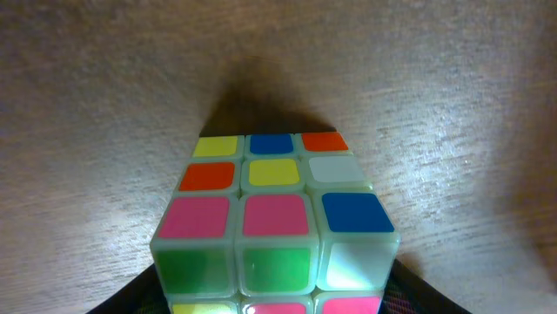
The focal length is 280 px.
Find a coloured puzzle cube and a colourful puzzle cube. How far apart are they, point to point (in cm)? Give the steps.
Coloured puzzle cube: pixel (359, 235), depth ≈ 6.2 cm
Colourful puzzle cube: pixel (277, 238), depth ≈ 6.2 cm
Gap across the image ≈ 1.8 cm
Depth gap = 6.2 - 6.2 = 0.0 cm
Total distance = sqrt(gap across the image^2 + depth gap^2) = sqrt(1.8^2 + 0.0^2) = 1.8 cm
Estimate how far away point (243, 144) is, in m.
0.10
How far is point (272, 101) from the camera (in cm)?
10.6
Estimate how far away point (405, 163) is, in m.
0.12
